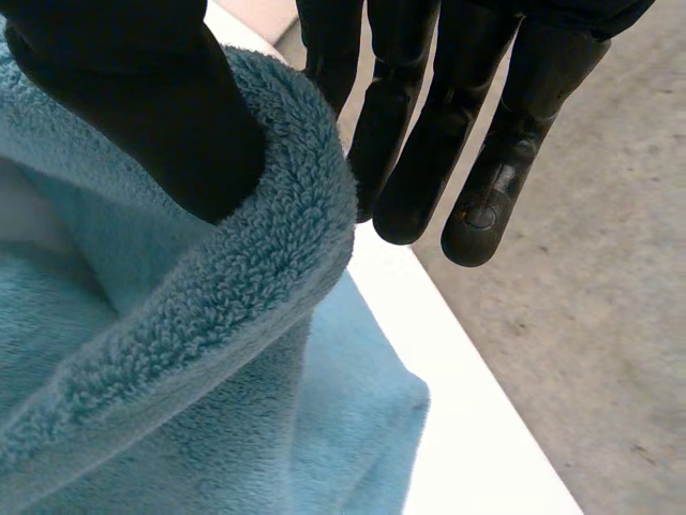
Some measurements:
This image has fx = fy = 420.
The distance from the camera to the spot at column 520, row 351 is six hundred nineteen millimetres.
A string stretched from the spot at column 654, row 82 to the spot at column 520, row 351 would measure four hundred nine millimetres.
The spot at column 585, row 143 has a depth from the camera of five hundred ninety-eight millimetres.
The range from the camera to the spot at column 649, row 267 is five hundred forty-four millimetres.
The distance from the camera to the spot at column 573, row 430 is five hundred seventy-three millimetres.
